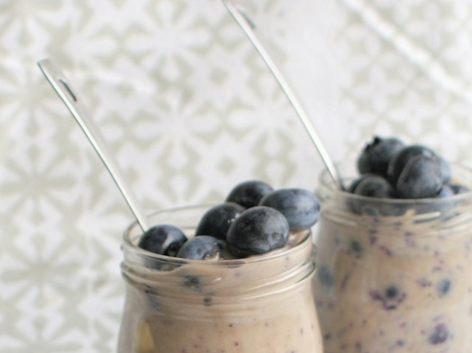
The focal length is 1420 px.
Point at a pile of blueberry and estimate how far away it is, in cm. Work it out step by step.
Pixel: (239, 224)
Opposite edges: (144, 250), (317, 203)
Span in pixels = √((317 - 144)² + (250 - 203)²) = 179 px
Physical span ≈ 5.6 cm
Distance = focal length · physical span / span in pixels = 1420 · 5.6 / 179 = 44.4 cm
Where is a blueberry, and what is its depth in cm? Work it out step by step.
Pixel: (258, 231)
Opposite edges: (228, 238), (287, 224)
Span in pixels = √((287 - 228)² + (238 - 224)²) = 61 px
Physical span ≈ 1.8 cm
Distance = focal length · physical span / span in pixels = 1420 · 1.8 / 61 = 41.9 cm
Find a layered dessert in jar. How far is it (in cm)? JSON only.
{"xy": [221, 335], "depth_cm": 43.3}
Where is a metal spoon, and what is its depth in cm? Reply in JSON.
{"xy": [282, 82], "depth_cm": 49.2}
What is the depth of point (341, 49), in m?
0.59
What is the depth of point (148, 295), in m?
0.44
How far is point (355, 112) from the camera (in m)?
0.60
